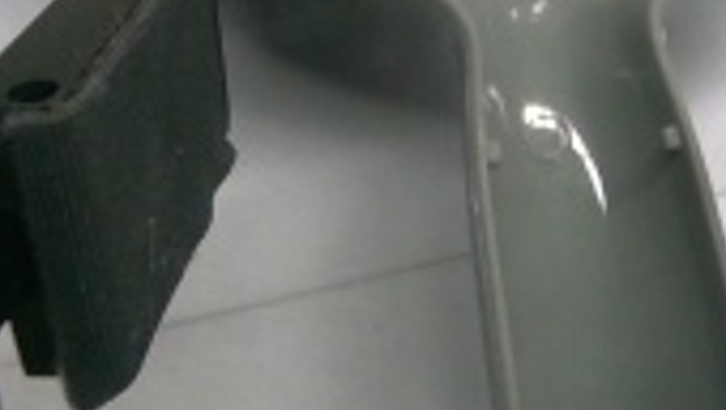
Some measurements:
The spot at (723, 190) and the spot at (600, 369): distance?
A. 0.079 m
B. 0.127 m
A.
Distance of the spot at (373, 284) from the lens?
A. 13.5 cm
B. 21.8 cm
A.
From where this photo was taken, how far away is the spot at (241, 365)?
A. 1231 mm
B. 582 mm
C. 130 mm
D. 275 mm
C.
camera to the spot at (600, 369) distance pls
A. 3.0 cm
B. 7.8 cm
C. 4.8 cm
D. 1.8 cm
B.
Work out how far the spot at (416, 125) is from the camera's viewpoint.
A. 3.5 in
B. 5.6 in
B.
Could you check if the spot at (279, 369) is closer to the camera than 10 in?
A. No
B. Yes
B.
